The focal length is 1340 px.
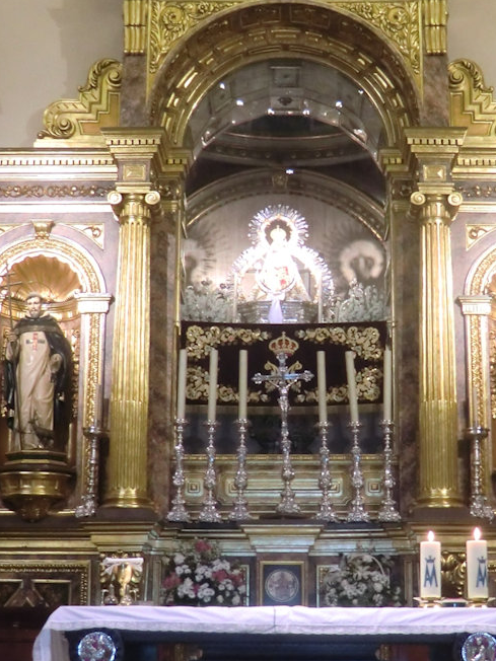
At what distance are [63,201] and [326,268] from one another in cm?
400

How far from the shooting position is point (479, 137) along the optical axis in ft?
38.8

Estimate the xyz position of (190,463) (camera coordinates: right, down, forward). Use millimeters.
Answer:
(-499, 1152, 11559)

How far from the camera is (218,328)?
11.9m

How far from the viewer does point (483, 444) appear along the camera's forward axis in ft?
36.0

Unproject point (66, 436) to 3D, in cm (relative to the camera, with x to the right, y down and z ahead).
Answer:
(-151, 89, 1125)

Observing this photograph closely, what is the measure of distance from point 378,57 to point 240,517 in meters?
4.24

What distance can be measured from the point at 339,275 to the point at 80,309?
13.9 ft

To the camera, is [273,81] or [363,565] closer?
[363,565]

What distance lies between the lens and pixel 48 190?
1180 cm

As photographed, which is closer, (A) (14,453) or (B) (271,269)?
(A) (14,453)

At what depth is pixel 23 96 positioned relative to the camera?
12262 mm

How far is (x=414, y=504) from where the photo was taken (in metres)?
10.7

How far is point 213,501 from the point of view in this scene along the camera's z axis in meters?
10.9

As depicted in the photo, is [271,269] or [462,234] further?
[271,269]

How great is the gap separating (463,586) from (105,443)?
3.18 meters

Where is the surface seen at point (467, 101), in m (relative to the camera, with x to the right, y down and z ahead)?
(1.94, -2.03, 11.89)

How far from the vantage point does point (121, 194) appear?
1136 centimetres

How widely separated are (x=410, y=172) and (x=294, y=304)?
2.91 meters

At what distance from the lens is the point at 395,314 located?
11.5 m

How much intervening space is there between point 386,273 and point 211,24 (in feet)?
9.08
